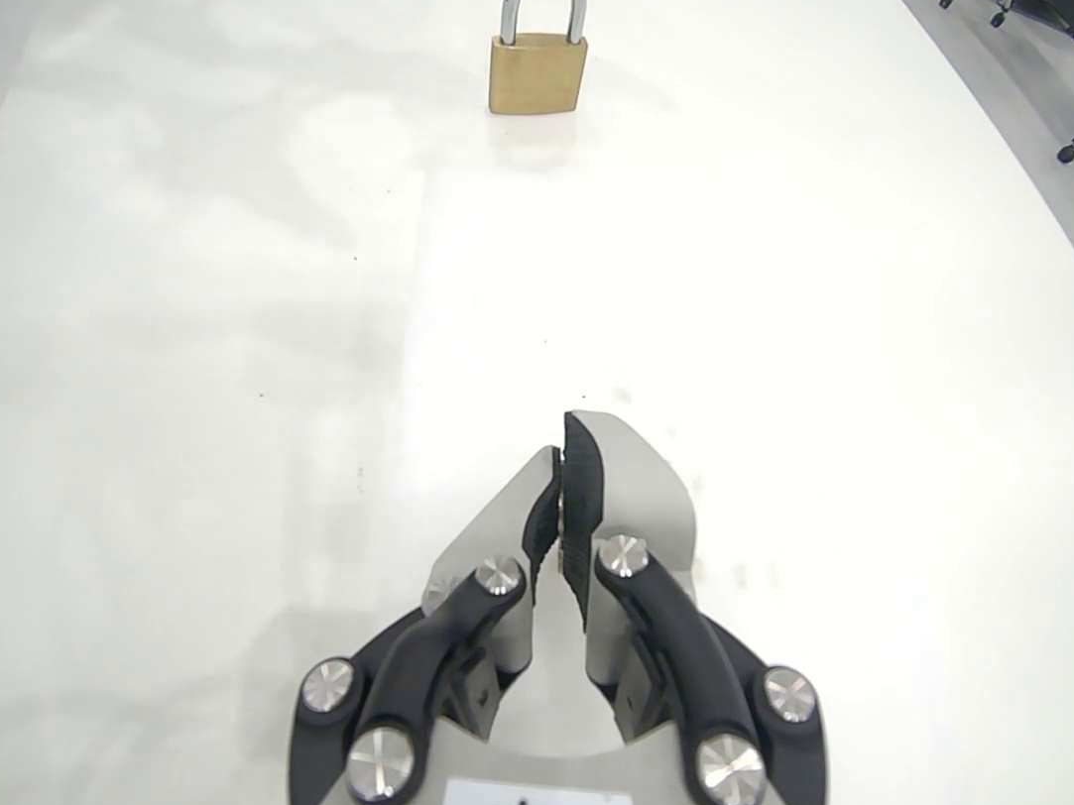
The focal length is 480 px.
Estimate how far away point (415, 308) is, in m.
0.190
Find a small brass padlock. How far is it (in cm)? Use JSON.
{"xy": [538, 63], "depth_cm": 21.7}
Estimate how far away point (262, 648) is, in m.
0.142
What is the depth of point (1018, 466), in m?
0.210
